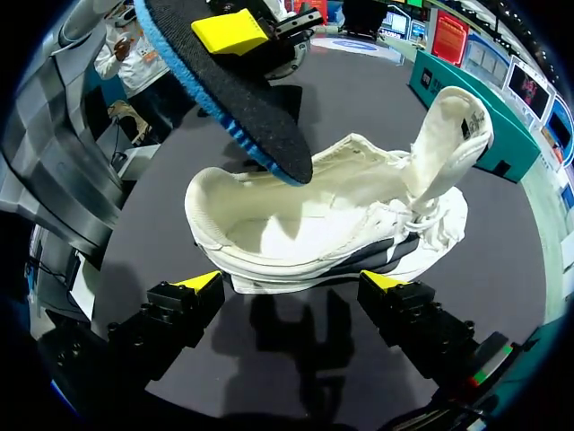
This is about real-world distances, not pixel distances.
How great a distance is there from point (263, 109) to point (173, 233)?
0.210 m

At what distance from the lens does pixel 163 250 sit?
0.661ft

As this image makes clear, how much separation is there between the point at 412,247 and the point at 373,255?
4.2 centimetres

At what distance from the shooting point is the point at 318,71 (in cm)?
47.3

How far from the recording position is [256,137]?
2.58 inches

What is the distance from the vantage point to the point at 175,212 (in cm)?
23.2

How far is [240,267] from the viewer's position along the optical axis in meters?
0.113

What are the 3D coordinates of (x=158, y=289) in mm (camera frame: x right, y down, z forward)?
(-59, 37, 64)

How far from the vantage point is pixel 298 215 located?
172 mm

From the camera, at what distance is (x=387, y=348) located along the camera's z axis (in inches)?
5.22

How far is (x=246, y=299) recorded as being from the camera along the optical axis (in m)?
0.172

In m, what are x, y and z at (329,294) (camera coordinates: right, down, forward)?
(0.038, 0.087, 0.171)

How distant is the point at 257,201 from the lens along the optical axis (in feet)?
0.509

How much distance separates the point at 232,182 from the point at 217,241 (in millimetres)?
42

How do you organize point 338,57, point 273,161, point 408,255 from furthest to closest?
point 338,57 → point 408,255 → point 273,161

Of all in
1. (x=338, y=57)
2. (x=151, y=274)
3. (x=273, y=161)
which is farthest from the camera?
(x=338, y=57)

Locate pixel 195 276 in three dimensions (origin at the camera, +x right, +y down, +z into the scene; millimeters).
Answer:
(-108, 79, 186)

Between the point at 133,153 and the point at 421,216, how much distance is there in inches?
43.58

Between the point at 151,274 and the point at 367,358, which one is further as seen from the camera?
the point at 151,274

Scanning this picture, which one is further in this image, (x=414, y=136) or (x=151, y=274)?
(x=414, y=136)

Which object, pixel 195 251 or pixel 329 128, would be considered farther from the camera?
pixel 329 128

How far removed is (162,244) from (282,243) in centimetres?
16.7

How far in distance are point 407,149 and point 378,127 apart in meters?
0.070
